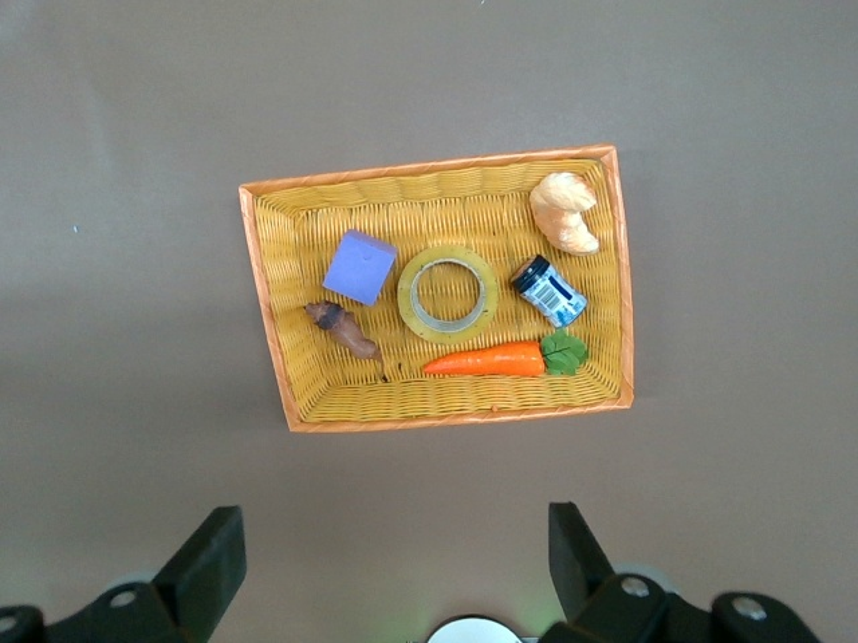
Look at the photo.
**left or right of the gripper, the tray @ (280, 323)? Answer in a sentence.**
To grasp the tray, the jaws have to slide left.

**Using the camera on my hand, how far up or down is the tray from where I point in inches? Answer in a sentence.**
In the gripper's frame, the tray sits relative to its pointing line, up or down, at 0.5 inches up.

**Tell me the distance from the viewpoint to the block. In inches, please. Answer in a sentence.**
The distance from the camera to the block is 21.8 inches.

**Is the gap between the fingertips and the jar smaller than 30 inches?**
Yes

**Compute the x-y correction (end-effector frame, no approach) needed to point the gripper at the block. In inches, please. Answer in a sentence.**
Getting the TCP in line with the block takes 2.4 inches to the left and 3.0 inches up.

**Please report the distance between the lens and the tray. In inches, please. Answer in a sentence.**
The depth of the tray is 22.7 inches.

